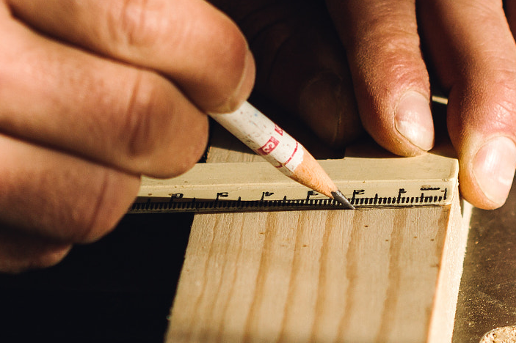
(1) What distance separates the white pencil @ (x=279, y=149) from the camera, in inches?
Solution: 12.9 in
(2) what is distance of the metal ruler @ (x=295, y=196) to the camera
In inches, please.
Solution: 13.0 in
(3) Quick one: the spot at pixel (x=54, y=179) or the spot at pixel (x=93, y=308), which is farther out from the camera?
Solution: the spot at pixel (x=93, y=308)
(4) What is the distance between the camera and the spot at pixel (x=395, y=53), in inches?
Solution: 13.8 in
